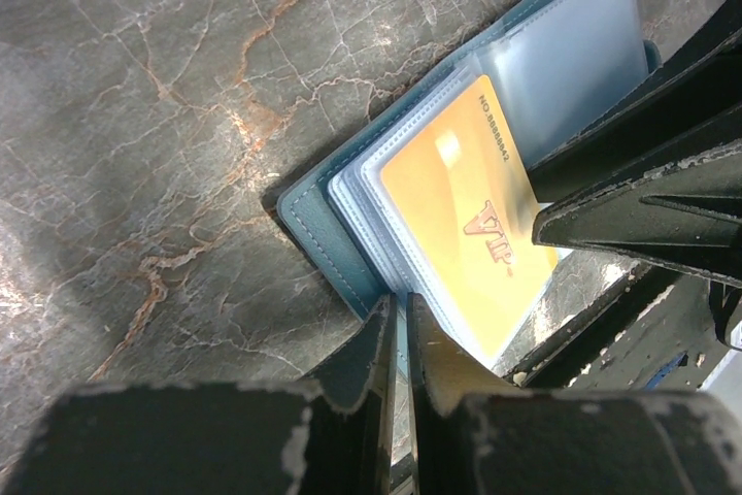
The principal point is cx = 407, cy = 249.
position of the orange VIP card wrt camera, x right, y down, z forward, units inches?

(0.6, -0.8, 5.5)

